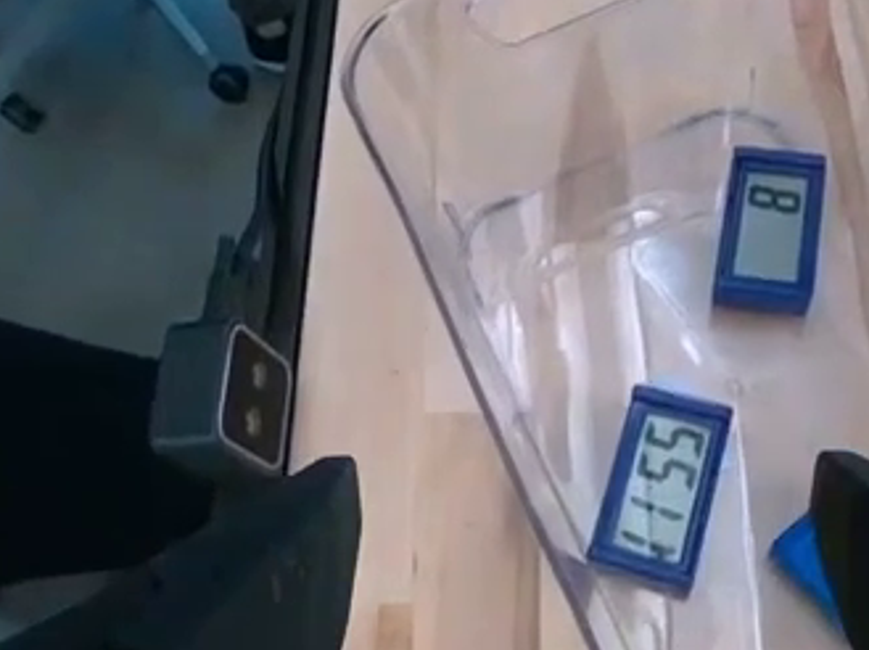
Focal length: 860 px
How far away along the pointing direction is the blue rectangle located at 659,574 from the gripper fingertips (cm)? Return JSON.
Answer: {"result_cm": 13.1}
Which side of the fingers is the small blue block located at 796,558 on, and how far over (cm)? Return JSON. Positive means right.
Answer: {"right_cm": 7.4}
What is the two-direction offset between the gripper axis and the blue rectangle located at 659,574 (cm)? Return JSON. Positive means right and up.
Answer: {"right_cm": 3.2, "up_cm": -10.8}
Based on the hand-eye camera, up or down to aim at the small blue block located at 796,558? Return JSON.
Answer: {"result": "down"}
